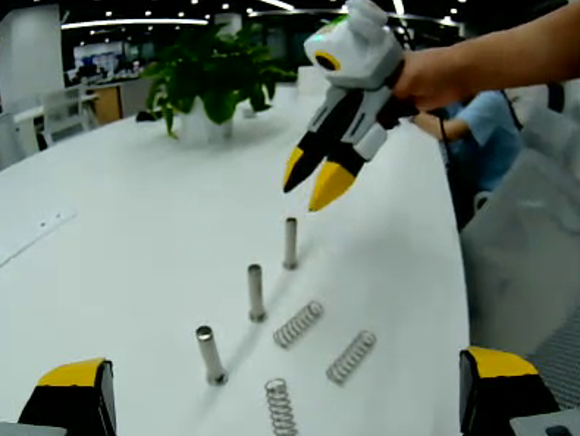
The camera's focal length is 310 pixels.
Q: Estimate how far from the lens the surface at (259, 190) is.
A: Approximately 514 mm.
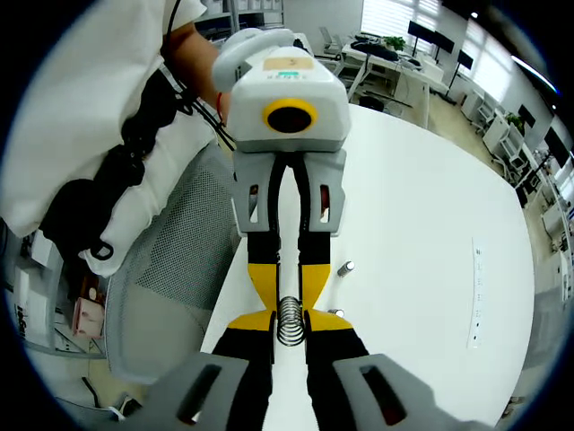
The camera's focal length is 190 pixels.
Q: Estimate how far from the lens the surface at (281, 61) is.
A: Approximately 77 mm.
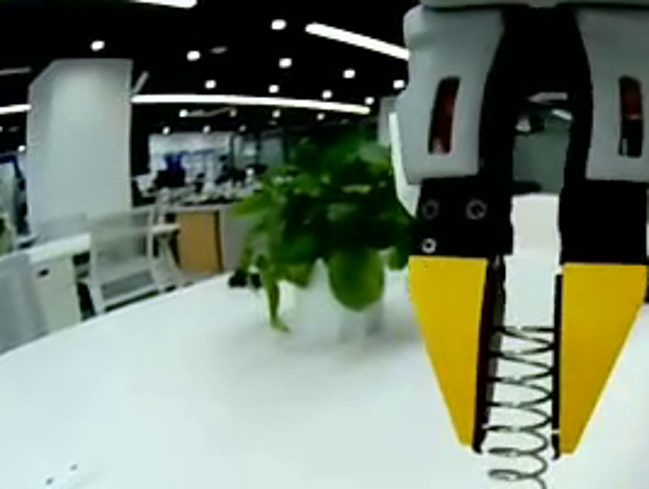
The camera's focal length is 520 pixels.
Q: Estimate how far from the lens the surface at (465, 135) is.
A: Approximately 136 mm.
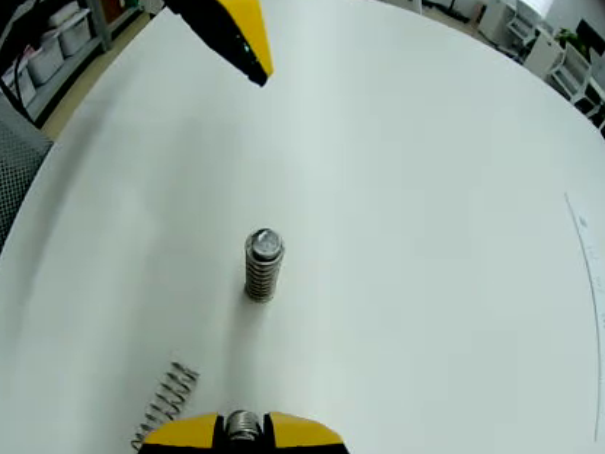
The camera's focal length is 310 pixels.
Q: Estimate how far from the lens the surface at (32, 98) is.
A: Approximately 1081 mm.
